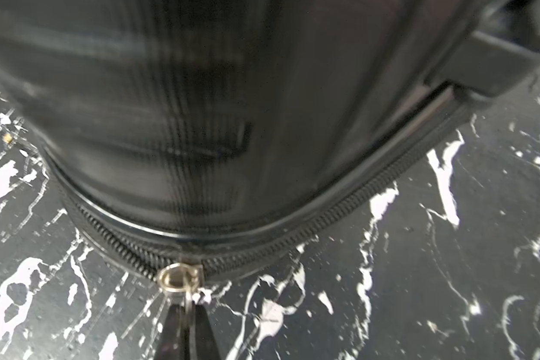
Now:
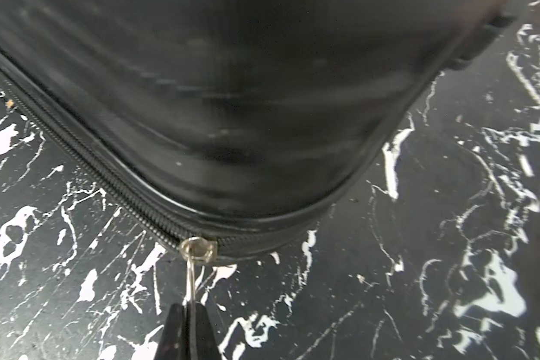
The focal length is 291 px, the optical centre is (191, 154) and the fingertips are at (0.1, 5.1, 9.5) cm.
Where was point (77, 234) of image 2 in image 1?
[91, 290]
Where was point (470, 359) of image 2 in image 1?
out of view
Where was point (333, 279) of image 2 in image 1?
[400, 328]
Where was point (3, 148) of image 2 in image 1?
[1, 190]
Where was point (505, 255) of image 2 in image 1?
out of view
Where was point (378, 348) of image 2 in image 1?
out of view
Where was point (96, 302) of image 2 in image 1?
out of view
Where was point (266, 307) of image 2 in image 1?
out of view
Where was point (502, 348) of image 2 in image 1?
out of view
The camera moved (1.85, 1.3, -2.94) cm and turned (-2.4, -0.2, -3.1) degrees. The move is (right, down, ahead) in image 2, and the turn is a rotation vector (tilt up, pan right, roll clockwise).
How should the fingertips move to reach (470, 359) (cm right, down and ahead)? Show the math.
Match in image 1: out of view, so can't triangulate
Depth ~ 18.1 cm
Right of the camera ~ 17.4 cm
Down from the camera ~ 12.0 cm
From the fingertips = (right, down, depth) - fingertips = (17.4, 12.0, 18.1) - (0.1, 5.1, 9.5) = (17.3, 6.9, 8.6) cm
Is that point where the fingertips would close? no
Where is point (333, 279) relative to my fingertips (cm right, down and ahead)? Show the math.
Match in image 1: (400, 328)
Lens distortion: small
With the camera's turn undone = (400, 328) rotated by (2.4, 0.2, 3.1) degrees = (387, 323)
Parallax in x = 387 - 333 = 54 px
Pixels from centre = 387 - 191 = 196 px
Depth = (focal length * move right - pixels from centre * move ahead) / parallax = (291 * 1.85 - 196 * (-2.94)) / 54 = (538.35 - (-576.24)) / 54 = 1114.59 / 54 = 20.6 cm
Right of the camera ~ 10.1 cm
Down from the camera ~ 8.3 cm
From the fingertips = (right, down, depth) - fingertips = (10.1, 8.3, 20.6) - (0.1, 5.1, 9.5) = (10.0, 3.2, 11.1) cm
Is that point where the fingertips would close? no
